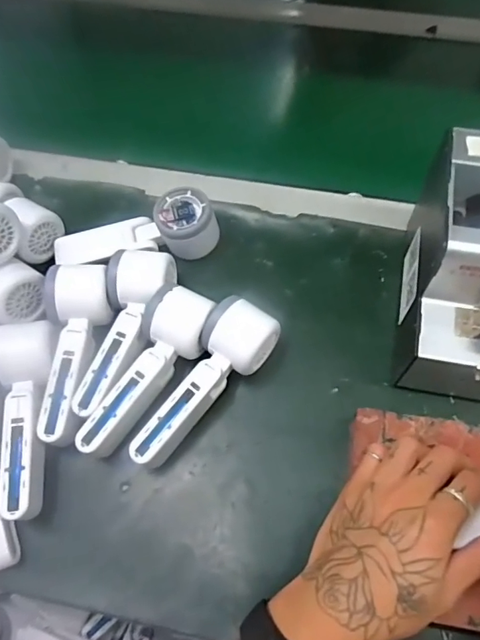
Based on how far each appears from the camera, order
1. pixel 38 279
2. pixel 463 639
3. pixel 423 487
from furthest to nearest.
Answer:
1. pixel 38 279
2. pixel 463 639
3. pixel 423 487

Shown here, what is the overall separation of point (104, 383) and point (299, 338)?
0.603 feet

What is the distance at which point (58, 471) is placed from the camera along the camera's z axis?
42.0cm

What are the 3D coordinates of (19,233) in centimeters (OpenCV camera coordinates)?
(-20.3, -8.0, 45.2)

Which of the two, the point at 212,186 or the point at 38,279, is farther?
the point at 212,186

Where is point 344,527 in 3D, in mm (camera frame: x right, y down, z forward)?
(72, 141, 323)

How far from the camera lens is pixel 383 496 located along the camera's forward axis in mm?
317

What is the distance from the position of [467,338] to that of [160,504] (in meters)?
0.29

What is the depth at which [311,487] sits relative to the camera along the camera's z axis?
0.40m

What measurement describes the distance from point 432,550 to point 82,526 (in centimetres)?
27.7

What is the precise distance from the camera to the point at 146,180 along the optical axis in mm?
552

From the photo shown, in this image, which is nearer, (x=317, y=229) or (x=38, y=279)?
(x=38, y=279)

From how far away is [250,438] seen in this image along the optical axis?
0.43 m

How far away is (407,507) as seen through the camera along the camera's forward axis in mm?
306

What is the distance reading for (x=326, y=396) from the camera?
17.06 inches

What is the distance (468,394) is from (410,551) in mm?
189

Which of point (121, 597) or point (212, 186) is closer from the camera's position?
point (121, 597)

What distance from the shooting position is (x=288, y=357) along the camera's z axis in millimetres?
456

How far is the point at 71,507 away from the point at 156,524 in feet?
0.24

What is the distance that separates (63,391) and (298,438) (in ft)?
0.68

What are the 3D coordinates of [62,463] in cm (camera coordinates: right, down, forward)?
(-15.4, 12.5, 42.3)

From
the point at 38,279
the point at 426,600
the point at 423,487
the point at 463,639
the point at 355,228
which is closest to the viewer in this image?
the point at 426,600

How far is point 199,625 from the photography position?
36.1 centimetres
